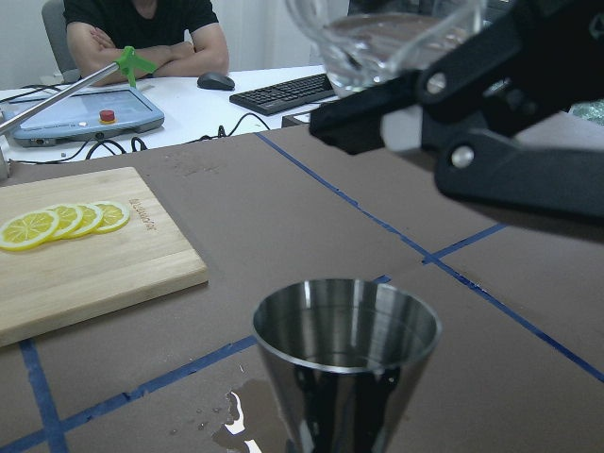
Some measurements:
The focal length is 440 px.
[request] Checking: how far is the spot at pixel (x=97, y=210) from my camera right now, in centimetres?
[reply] 46.6 centimetres
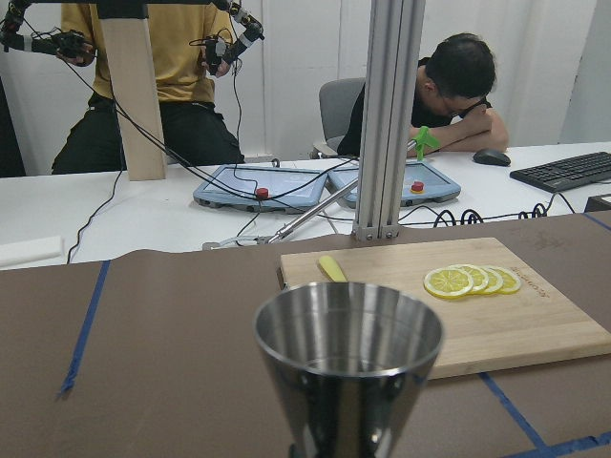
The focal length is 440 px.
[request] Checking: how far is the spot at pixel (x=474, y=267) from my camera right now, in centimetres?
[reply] 56.8 centimetres
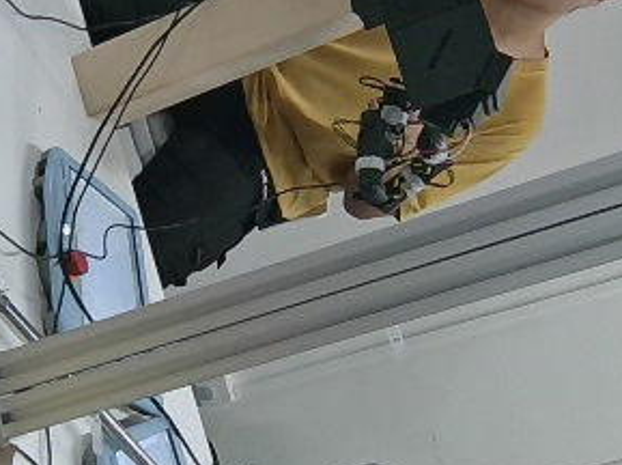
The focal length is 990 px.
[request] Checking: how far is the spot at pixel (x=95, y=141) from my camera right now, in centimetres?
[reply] 124.0 centimetres
